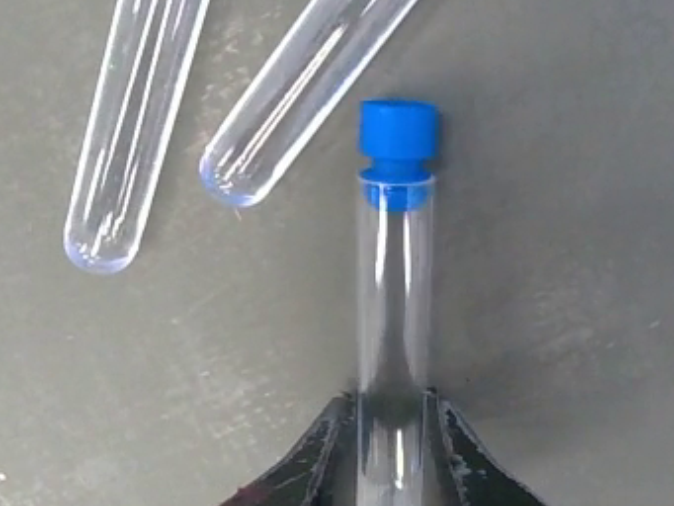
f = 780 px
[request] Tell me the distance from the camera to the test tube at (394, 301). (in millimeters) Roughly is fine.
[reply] 140
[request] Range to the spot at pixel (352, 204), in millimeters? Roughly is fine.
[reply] 139
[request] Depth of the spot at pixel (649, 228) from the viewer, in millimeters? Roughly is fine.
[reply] 135
